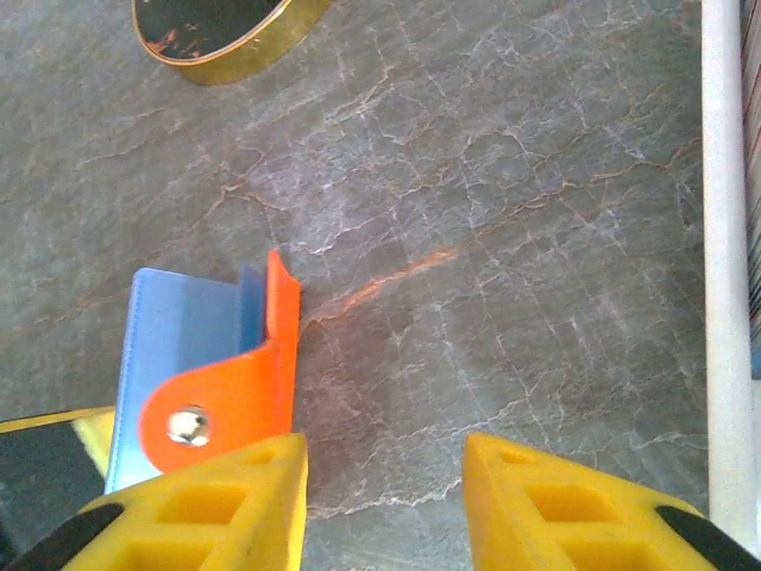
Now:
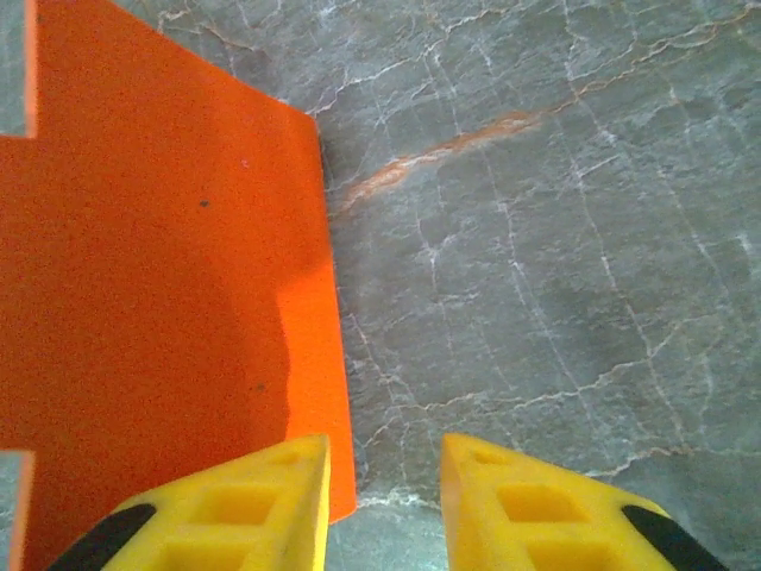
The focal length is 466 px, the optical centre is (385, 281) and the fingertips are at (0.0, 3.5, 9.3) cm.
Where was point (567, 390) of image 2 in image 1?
[482, 421]
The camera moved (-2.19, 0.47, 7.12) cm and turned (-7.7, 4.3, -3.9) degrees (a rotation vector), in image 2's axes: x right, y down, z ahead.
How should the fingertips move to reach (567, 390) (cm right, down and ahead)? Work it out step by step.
In image 1: (482, 421)
Lens distortion: small
With the camera's turn undone = (482, 421) rotated by (7.7, -4.3, 3.9) degrees = (436, 359)
Disparity in x = 436 - 567 = -131 px
Pixels from centre = 436 - 385 = 51 px
Depth = (focal length * move right - pixels from centre * move ahead) / disparity = (466 * (-2.19) - 51 * 7.12) / (-131) = (-1020.54 - 363.12) / (-131) = -1383.66 / (-131) = 10.6 cm
Right of the camera = (x - centre x) * depth / focal length = (567 - 385) * 10.6 / 466 = 4.1 cm
Down from the camera = (y - centre y) * depth / focal length = (390 - 281) * 10.6 / 466 = 2.5 cm
From the fingertips = (right, down, depth) - fingertips = (4.1, 2.5, 10.6) - (0.0, 3.5, 9.3) = (4.1, -1.0, 1.3) cm
Between the fingers? no
